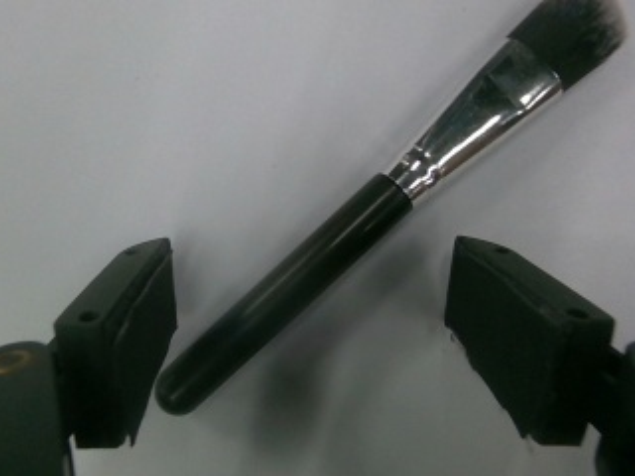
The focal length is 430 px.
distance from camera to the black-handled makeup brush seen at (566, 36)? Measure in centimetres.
Its depth is about 9.7 centimetres.

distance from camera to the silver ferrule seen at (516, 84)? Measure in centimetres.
Its depth is about 9.8 centimetres.

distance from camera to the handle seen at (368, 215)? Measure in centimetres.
Its depth is about 9.8 centimetres.

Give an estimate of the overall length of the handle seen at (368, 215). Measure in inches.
I'd say 2.8 inches.

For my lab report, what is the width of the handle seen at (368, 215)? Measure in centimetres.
It's about 1.0 centimetres across.

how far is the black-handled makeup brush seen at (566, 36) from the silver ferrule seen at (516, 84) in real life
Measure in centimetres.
Around 1.6 centimetres.

